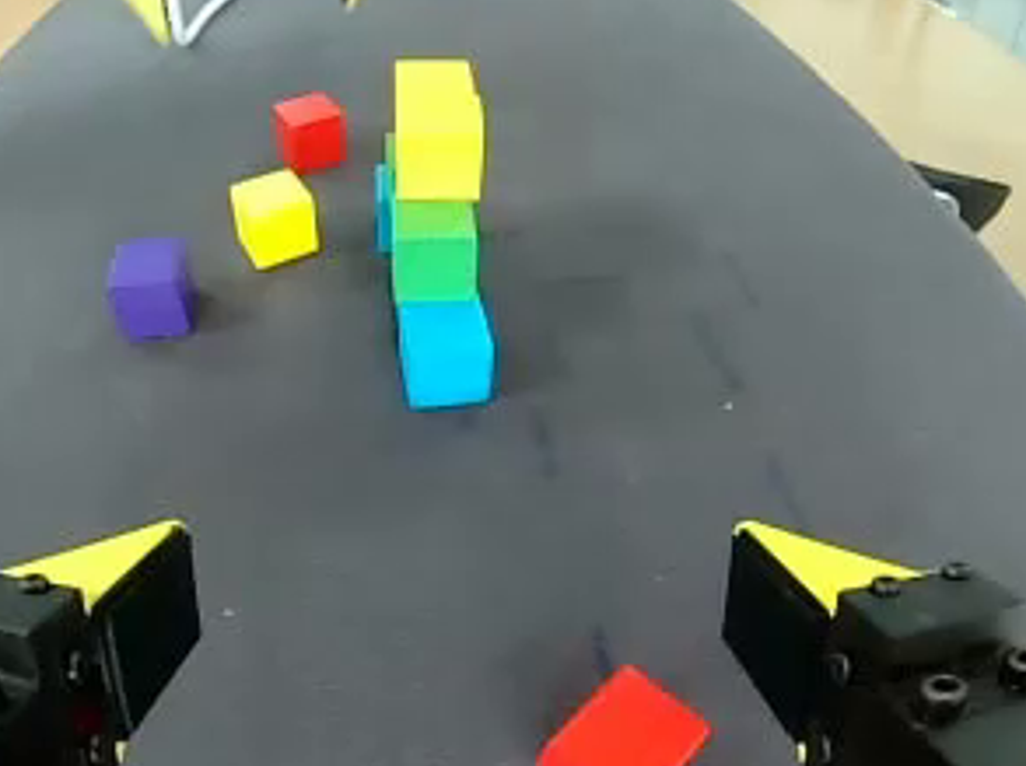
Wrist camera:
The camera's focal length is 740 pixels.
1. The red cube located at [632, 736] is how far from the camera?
15.3 cm
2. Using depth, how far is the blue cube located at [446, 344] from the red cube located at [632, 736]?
14.8 cm
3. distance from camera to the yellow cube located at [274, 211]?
31.6 cm
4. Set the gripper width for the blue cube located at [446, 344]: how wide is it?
3.2 cm
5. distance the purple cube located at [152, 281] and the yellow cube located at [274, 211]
6.6 cm
